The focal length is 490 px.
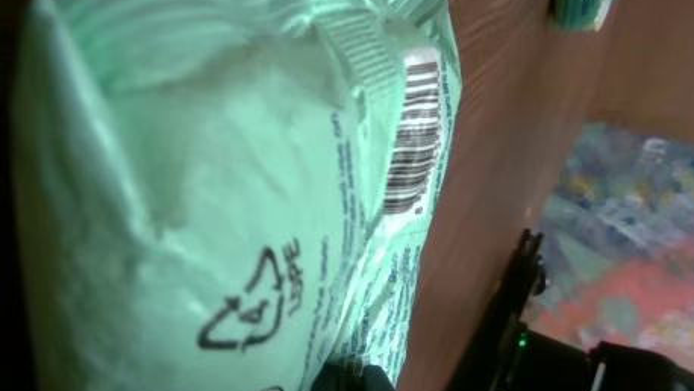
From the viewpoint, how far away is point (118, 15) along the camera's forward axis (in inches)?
1.89

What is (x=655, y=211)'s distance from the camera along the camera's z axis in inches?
34.15

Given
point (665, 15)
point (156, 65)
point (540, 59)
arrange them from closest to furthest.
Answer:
point (156, 65) < point (540, 59) < point (665, 15)

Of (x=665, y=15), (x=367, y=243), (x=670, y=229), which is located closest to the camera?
(x=367, y=243)

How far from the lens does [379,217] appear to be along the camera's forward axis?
3.31 inches

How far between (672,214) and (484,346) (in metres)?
0.646

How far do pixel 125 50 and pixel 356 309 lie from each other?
0.057m

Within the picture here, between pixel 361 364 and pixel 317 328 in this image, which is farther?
pixel 361 364

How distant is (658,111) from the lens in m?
0.771

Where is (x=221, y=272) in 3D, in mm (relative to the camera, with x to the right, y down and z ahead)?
(-13, 8, 50)

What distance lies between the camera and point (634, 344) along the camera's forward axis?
103.2 cm

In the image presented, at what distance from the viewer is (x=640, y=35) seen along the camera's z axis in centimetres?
73.2

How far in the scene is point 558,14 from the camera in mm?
260

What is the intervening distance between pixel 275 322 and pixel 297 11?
41mm

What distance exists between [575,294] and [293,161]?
3.693ft

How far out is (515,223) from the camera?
0.423 metres

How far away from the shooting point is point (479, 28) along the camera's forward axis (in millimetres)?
166

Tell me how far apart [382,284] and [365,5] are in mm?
48

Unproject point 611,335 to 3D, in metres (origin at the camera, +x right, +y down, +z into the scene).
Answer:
(0.571, 0.304, 1.053)

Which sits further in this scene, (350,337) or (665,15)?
(665,15)

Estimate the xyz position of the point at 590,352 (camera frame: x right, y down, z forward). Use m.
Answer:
(0.188, 0.122, 0.377)

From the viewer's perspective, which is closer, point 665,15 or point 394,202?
point 394,202

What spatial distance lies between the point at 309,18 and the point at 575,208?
3.221ft
